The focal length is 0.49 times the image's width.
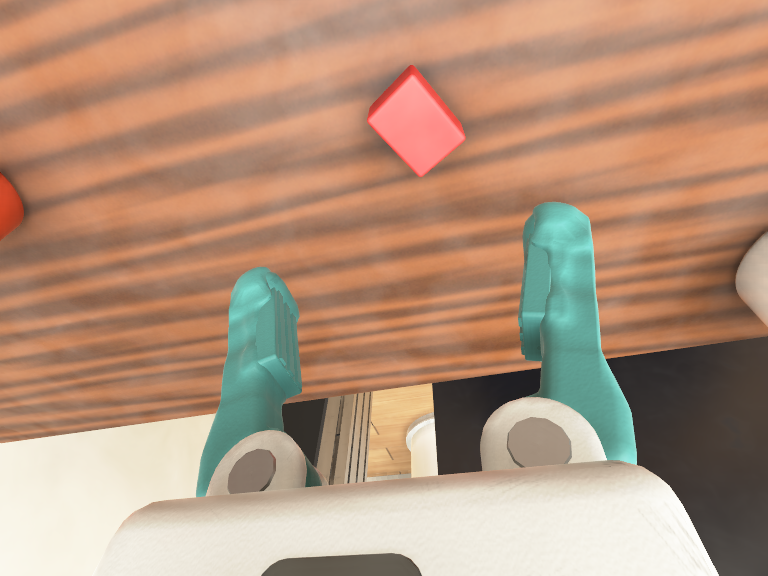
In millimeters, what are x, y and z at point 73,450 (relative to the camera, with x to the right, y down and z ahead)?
(-910, 476, 1147)

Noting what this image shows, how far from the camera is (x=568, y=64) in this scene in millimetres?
186

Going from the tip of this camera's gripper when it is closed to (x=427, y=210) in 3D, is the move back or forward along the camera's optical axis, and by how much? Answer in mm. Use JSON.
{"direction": "forward", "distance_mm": 116}

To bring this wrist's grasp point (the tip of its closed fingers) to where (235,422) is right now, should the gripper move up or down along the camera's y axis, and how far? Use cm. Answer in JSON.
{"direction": "down", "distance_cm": 3.6}

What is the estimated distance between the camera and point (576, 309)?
0.264 feet

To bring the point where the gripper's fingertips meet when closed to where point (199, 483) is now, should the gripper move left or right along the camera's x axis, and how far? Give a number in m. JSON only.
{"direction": "left", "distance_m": 0.041}

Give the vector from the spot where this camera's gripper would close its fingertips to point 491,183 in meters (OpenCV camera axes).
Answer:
(0.057, -0.053, 0.103)

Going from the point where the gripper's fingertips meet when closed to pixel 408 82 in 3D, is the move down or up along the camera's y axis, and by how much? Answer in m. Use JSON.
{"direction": "up", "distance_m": 0.084}

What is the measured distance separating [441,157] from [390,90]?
0.129ft

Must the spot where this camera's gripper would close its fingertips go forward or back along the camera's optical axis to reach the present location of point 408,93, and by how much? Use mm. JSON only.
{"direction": "forward", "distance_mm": 54}

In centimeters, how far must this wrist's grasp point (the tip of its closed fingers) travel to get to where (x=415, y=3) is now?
12.8

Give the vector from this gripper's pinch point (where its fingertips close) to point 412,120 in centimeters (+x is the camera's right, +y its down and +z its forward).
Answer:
(0.8, -7.1, 6.1)

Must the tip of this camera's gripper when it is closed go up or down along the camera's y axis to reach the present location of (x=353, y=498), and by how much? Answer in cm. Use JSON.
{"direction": "down", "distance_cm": 3.3}

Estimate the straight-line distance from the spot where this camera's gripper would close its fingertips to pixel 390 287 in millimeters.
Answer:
157

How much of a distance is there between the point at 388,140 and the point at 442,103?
32mm

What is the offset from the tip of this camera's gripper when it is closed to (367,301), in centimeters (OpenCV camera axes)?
(-1.7, 1.7, 16.7)

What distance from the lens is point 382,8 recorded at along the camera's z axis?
0.17 meters

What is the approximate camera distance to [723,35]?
17.6 cm

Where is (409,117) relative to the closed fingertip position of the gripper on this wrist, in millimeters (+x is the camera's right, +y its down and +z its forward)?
(7, -72, 60)

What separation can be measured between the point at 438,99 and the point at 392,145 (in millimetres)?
30
